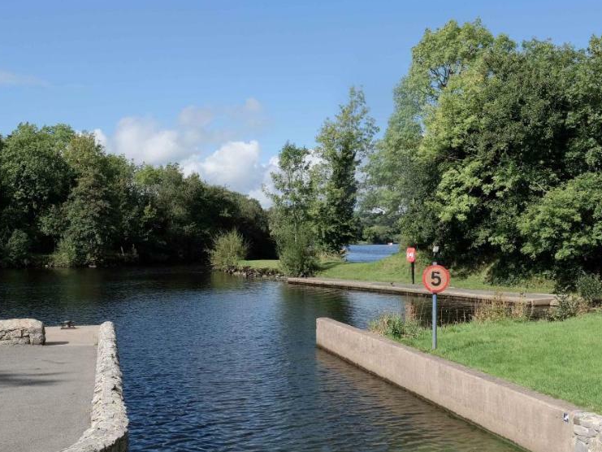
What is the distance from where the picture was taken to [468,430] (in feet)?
39.4

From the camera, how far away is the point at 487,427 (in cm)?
1182

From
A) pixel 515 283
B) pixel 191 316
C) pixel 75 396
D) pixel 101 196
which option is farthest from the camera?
pixel 101 196

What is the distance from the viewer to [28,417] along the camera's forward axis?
8.46 metres

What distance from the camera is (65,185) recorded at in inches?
2828

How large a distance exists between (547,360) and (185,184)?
68743mm

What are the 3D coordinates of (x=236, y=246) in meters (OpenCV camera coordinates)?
(-5.78, 1.90, 59.54)

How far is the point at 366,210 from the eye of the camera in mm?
61397

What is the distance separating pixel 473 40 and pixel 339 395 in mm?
34508

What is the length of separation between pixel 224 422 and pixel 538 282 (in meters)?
26.3

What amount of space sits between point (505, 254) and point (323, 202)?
21.0 metres

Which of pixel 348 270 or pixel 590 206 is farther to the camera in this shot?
pixel 348 270

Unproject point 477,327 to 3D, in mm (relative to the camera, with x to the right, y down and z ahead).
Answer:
(5007, 2871, 18273)

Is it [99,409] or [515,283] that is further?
[515,283]

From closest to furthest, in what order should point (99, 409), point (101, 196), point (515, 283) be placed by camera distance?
1. point (99, 409)
2. point (515, 283)
3. point (101, 196)

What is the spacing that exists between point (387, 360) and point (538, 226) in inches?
726

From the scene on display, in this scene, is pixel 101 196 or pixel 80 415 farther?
pixel 101 196

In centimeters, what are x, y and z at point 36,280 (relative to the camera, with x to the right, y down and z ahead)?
(-1989, 410, 5010)

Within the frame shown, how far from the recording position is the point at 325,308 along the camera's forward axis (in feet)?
104

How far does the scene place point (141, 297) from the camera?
37.2 meters

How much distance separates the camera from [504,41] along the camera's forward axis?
42635 millimetres

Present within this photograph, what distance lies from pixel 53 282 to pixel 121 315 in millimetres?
20966

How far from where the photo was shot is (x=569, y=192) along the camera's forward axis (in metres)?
30.9
